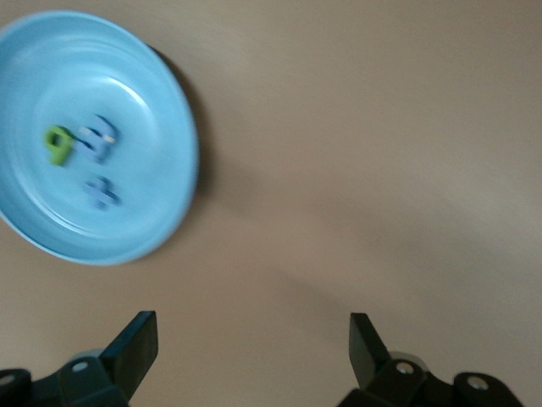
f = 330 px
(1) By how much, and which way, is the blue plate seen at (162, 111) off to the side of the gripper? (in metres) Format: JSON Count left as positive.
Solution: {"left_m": 0.080}
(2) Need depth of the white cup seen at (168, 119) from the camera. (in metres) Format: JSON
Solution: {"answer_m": null}
